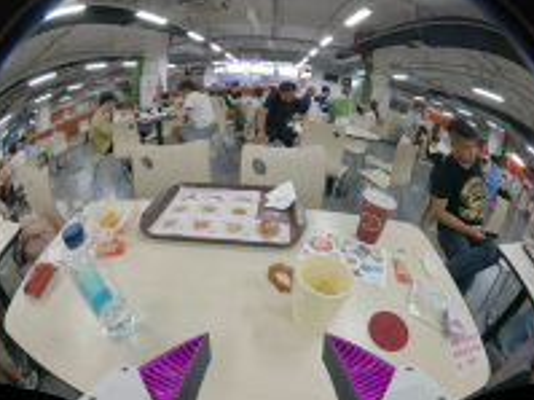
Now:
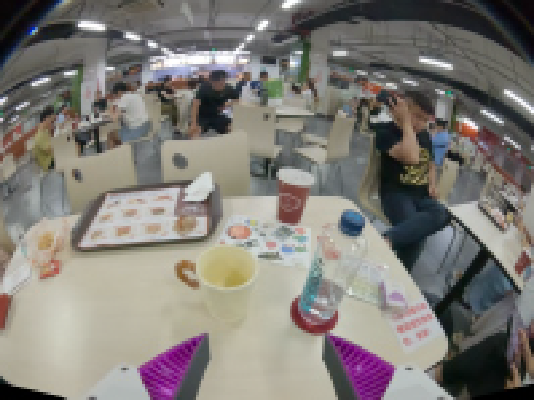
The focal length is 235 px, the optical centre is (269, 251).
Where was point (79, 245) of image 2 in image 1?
[149, 230]
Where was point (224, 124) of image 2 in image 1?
[290, 137]
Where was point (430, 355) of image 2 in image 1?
[475, 382]
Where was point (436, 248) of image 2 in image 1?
[480, 286]
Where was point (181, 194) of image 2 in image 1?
[261, 199]
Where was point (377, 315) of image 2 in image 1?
[438, 339]
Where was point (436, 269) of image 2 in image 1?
[477, 307]
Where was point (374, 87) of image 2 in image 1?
[431, 114]
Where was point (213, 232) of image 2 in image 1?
[297, 240]
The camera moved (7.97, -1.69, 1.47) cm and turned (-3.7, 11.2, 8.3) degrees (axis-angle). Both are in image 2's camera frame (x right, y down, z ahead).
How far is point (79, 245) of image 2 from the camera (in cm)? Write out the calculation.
Same point in image 1: (149, 230)
Lens distortion: too large to triangulate
Depth ~ 44.8 cm
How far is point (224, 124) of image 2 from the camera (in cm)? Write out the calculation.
Same point in image 1: (290, 137)
Lens distortion: too large to triangulate
Depth ~ 237.2 cm
